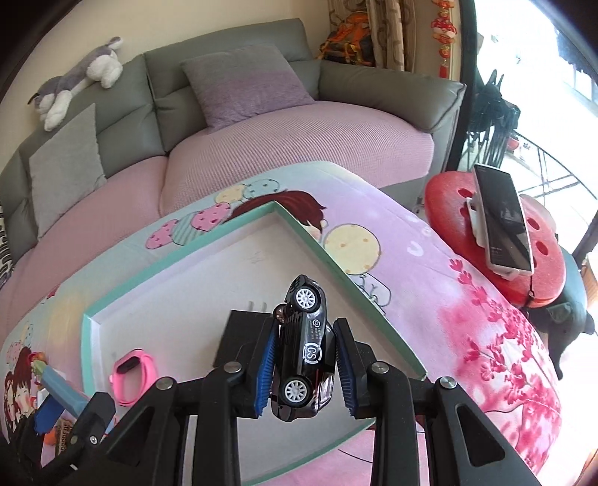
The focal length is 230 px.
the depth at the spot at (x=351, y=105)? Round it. Somewhere near 67 centimetres.
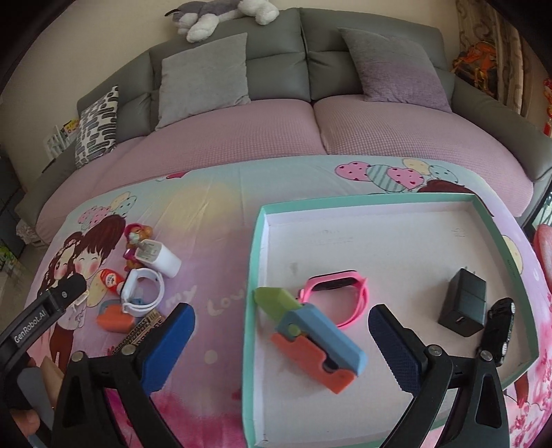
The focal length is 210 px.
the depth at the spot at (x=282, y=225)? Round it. Somewhere near 24 centimetres.
